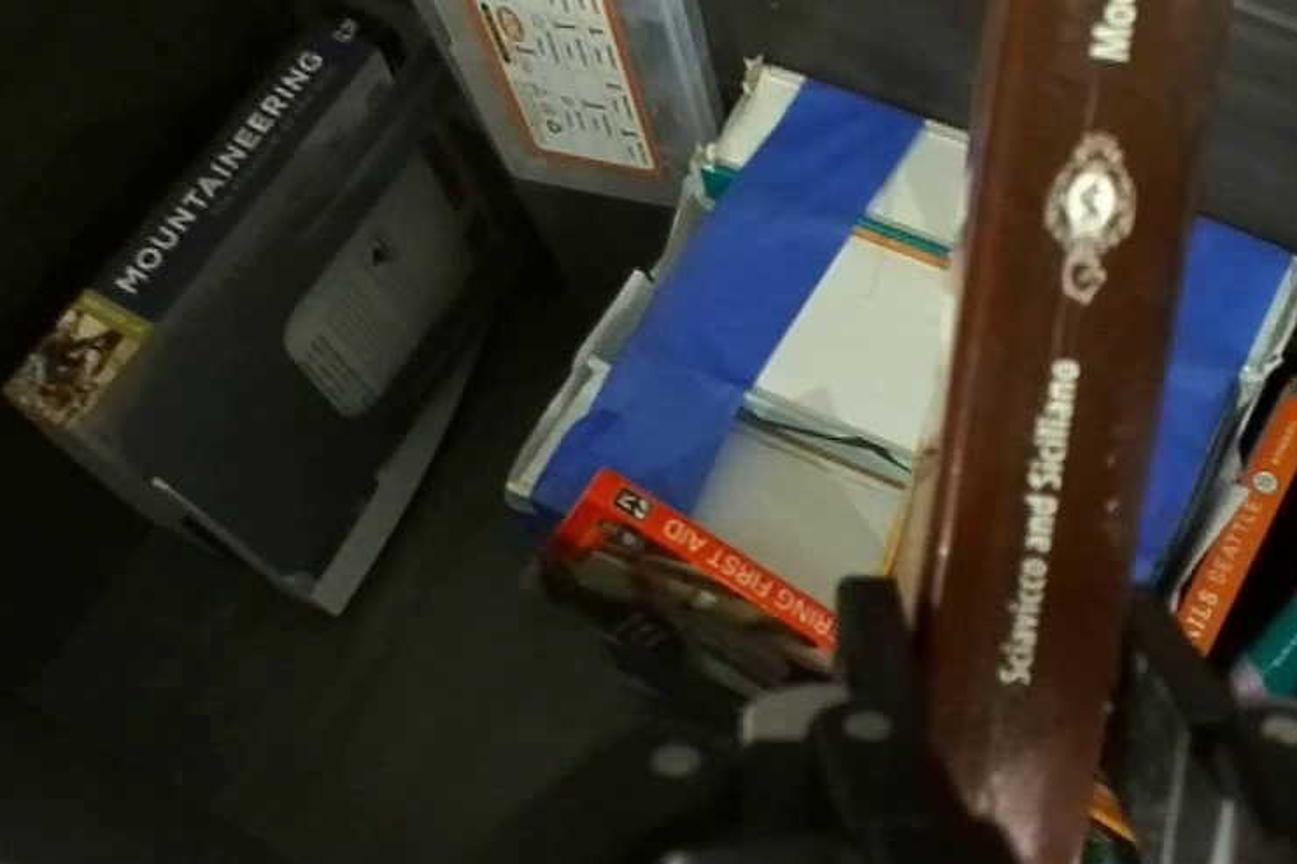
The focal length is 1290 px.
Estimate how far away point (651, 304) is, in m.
0.438
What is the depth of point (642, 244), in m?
0.578
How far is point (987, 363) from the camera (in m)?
0.151
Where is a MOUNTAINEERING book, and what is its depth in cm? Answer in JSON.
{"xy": [253, 295], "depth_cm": 53.7}
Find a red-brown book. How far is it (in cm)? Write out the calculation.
Pixel: (1077, 321)
Edges: (947, 382), (1156, 417)
Apparent size = √((1156 − 947)² + (417 − 382)²) = 212 px
Physical size ≈ 2.5 cm
Depth = focal length × physical size ÷ apparent size = 1290 × 2.5 ÷ 212 = 15.2 cm
